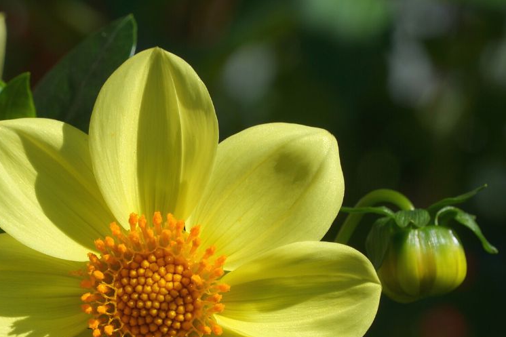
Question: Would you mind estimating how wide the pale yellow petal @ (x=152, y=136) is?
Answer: 2.1 cm

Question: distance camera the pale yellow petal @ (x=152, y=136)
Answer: 24.2 cm

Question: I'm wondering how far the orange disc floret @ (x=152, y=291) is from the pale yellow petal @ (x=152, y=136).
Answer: 2.8 cm

